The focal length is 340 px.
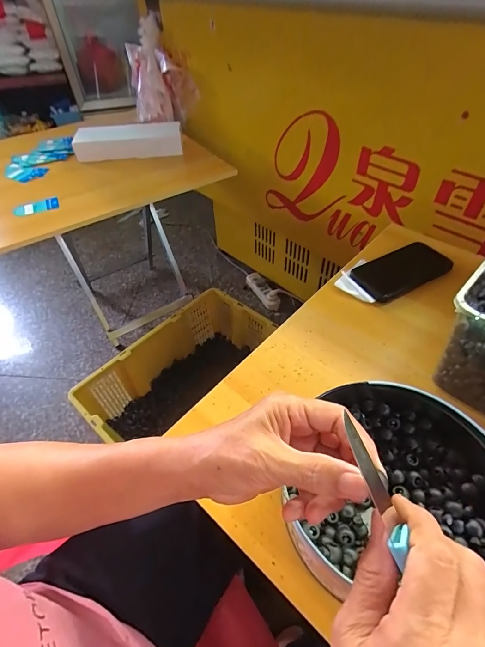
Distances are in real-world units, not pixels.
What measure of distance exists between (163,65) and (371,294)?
82.0 centimetres

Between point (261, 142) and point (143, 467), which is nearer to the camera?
point (143, 467)

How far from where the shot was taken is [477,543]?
0.29 m

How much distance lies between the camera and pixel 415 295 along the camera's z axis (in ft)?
1.73

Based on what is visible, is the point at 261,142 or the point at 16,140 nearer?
the point at 16,140

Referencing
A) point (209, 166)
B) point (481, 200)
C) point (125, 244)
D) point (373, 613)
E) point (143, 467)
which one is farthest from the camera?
point (125, 244)

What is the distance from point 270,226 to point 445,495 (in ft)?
2.98

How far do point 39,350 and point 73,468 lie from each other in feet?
3.42

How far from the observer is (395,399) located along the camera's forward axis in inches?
14.75

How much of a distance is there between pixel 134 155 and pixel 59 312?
0.67 m

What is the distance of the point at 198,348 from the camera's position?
40.28 inches

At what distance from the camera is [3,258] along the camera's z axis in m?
1.47

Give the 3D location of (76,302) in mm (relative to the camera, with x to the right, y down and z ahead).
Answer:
(-627, -81, 1287)

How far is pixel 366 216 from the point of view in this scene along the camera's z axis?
776 mm

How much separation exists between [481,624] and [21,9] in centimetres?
233.9

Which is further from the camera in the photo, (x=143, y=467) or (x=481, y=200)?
(x=481, y=200)

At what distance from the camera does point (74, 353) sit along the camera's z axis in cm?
115.0

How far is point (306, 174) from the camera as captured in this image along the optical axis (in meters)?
0.84

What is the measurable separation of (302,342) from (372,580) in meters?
0.32

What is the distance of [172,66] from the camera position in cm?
91.1

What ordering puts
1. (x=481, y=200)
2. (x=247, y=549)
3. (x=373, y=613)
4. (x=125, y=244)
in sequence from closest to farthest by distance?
(x=373, y=613) → (x=247, y=549) → (x=481, y=200) → (x=125, y=244)

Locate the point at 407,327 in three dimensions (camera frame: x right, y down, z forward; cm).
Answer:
(23.5, 0.6, 48.5)

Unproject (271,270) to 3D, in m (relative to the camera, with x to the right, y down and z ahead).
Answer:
(0.107, -0.198, 1.263)
